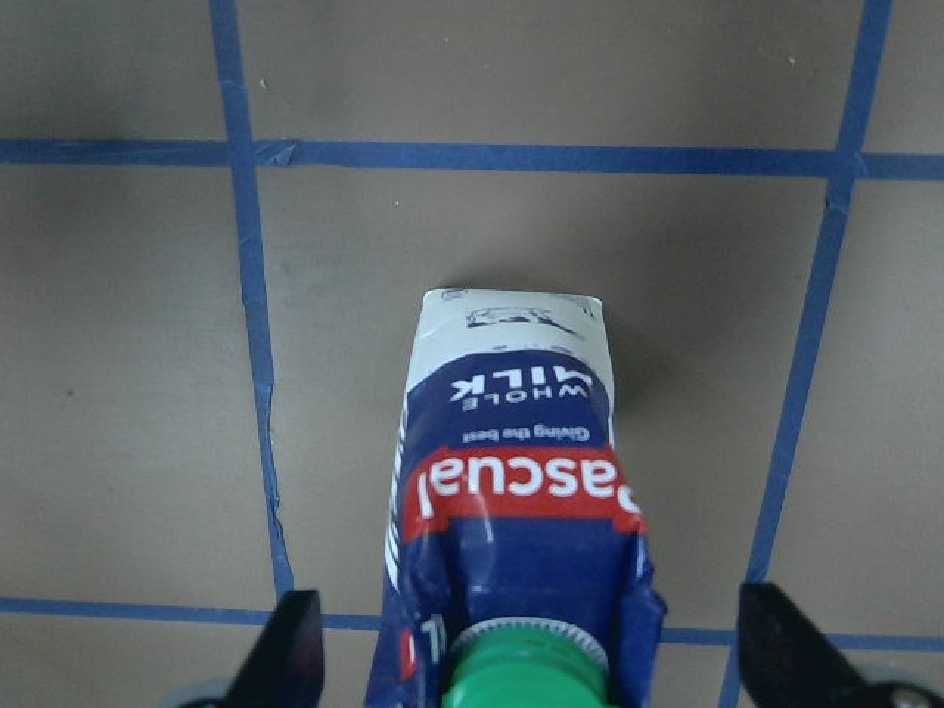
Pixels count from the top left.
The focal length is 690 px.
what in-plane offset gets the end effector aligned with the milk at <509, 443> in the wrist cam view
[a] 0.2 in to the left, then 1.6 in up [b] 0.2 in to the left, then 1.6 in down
[a]
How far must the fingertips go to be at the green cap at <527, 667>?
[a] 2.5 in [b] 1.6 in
[b]
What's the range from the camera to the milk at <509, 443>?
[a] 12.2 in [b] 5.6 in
[b]
